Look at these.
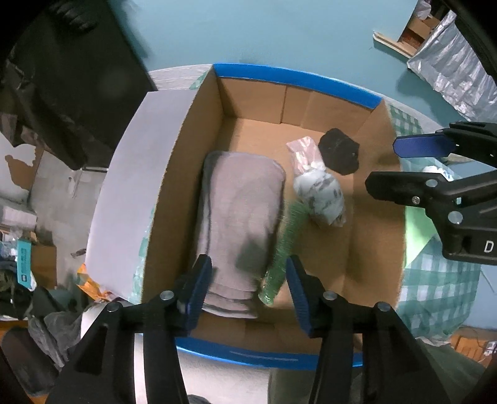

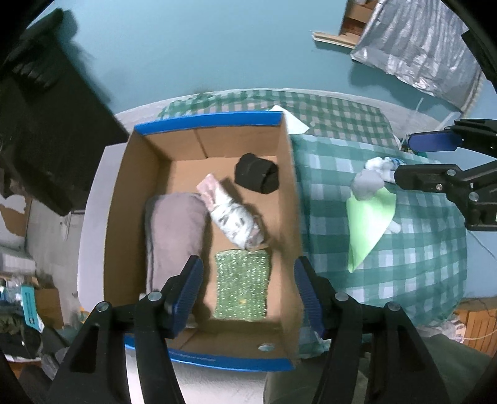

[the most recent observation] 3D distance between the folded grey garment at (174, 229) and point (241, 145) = 17 cm
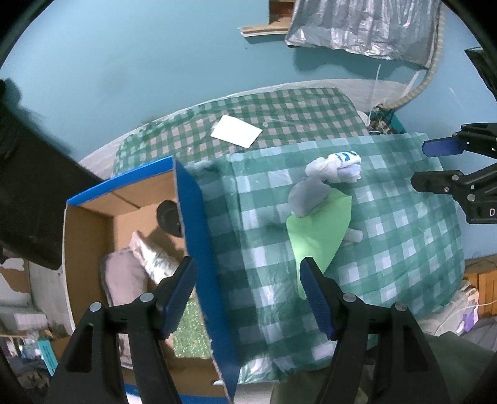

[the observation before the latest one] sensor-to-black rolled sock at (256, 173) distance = 27 cm
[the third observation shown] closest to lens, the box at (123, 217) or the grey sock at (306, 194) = the grey sock
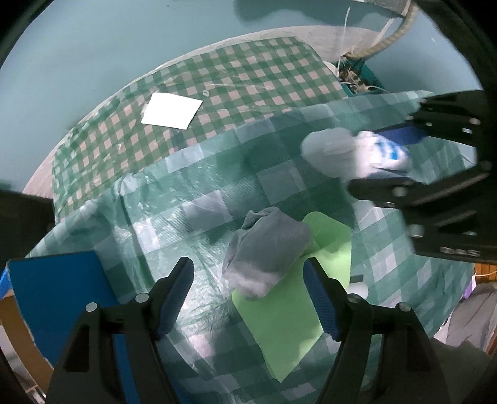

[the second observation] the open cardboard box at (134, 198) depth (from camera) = 25 cm
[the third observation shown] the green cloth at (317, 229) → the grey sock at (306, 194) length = 6 cm
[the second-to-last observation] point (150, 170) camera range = 22 cm
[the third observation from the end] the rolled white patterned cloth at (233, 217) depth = 25 cm
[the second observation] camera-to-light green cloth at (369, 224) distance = 28 cm
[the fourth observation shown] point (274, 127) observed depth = 17 cm
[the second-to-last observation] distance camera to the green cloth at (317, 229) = 28 cm
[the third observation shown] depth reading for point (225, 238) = 29 cm
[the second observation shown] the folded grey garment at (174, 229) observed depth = 26 cm
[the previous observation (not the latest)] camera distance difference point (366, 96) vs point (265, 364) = 63 cm
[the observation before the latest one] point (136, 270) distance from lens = 25 cm
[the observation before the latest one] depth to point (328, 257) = 26 cm
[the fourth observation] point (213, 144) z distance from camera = 16 cm
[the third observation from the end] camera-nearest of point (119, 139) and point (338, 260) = point (338, 260)
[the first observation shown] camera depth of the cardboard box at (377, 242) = 18 cm
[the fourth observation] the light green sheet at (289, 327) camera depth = 15 cm
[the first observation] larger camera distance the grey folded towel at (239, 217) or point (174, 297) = the grey folded towel at (239, 217)
